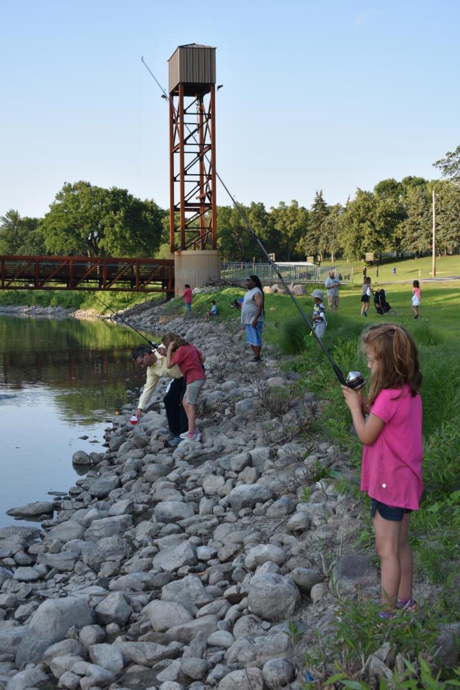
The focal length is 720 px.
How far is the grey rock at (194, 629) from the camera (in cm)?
490.2
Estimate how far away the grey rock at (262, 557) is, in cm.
560.5
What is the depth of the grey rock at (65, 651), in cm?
489.5
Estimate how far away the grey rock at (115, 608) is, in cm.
534.4
